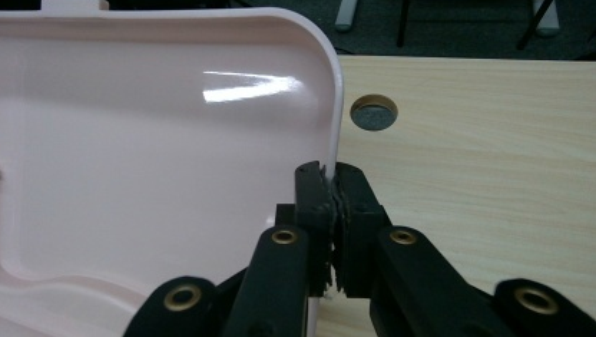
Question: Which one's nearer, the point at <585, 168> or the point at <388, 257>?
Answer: point at <388, 257>

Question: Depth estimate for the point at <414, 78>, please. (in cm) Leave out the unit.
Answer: 34.3

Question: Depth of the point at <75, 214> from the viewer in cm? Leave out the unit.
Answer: 20.0

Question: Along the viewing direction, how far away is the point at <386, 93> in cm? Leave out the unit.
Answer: 33.9

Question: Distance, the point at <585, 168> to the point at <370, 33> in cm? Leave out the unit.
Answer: 116.8

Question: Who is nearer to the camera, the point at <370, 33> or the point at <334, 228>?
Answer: point at <334, 228>

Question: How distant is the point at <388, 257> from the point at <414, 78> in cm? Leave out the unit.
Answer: 32.3

